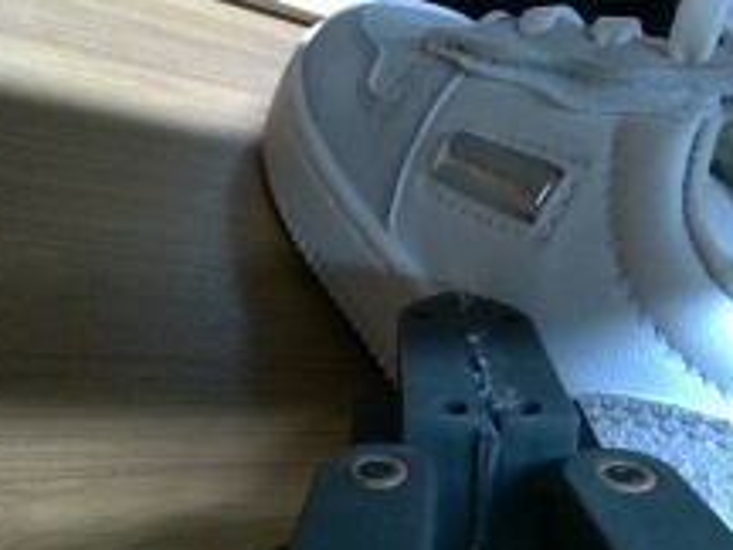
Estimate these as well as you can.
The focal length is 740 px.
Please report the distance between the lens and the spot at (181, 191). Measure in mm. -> roughly 143 mm
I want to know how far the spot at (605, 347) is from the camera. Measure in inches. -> roughly 4 in
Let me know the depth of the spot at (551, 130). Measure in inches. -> roughly 5 in
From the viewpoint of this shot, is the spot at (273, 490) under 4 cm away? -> no
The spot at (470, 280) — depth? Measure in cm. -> roughly 11 cm
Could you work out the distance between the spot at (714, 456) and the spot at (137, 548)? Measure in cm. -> roughly 8 cm
